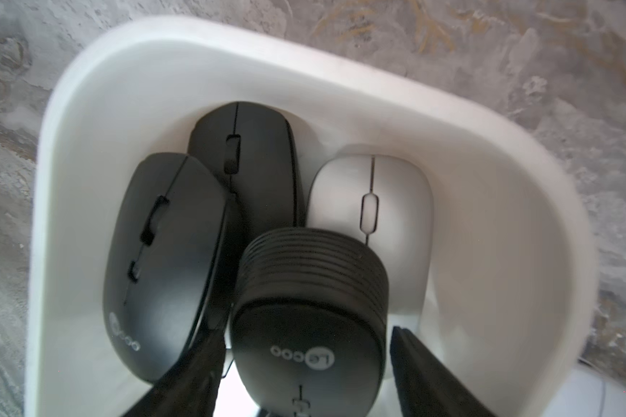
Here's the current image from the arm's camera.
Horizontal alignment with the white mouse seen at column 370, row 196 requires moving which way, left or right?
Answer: Right.
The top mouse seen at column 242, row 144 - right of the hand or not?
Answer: No.
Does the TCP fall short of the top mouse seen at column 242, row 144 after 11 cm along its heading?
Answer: No.
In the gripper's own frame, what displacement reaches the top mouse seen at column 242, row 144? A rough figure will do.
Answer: 3 cm left, then 6 cm up, then 4 cm forward.
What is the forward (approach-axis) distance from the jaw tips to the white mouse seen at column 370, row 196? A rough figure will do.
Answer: 3 cm.
